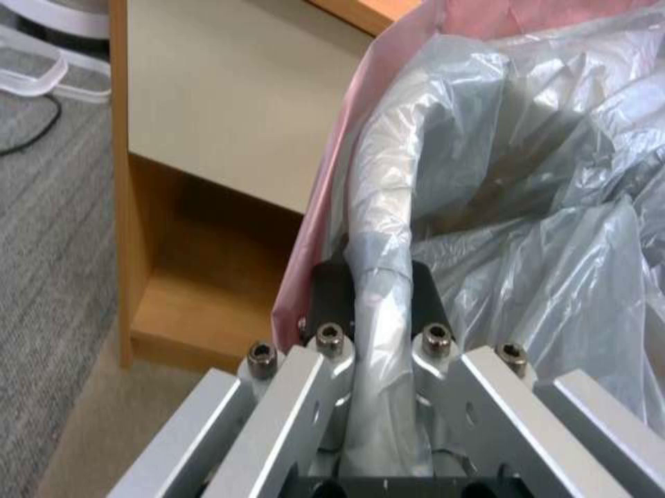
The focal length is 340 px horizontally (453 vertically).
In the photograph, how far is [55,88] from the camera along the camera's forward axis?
0.739 m

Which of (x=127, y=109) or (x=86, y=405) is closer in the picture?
(x=127, y=109)

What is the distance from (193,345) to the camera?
0.462 metres

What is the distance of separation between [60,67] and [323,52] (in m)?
0.785

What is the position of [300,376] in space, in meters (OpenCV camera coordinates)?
(-0.008, 0.023, 0.079)

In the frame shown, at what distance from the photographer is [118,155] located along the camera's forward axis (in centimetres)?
31.4

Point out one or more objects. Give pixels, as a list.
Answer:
- pink band [321,197]

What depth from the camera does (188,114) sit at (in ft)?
0.973

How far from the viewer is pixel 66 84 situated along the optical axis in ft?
2.497

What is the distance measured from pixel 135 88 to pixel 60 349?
0.338 m

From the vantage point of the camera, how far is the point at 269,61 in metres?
0.275

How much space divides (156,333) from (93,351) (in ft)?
0.350

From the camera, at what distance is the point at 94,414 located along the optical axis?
0.426 m

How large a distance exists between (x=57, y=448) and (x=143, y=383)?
0.103 metres

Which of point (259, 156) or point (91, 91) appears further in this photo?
point (91, 91)

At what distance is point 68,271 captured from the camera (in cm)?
52.3

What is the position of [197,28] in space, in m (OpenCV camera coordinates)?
(-0.105, -0.127, 0.260)
